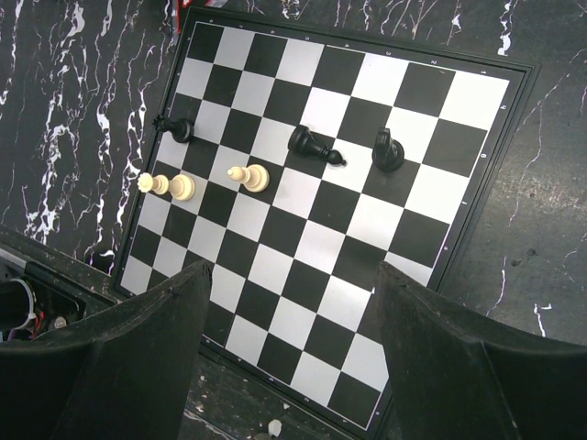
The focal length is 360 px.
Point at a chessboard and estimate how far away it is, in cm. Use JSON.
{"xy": [294, 249], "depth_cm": 31.0}
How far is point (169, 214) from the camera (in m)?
0.364
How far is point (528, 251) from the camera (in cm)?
26.0
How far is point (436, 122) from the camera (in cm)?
26.6
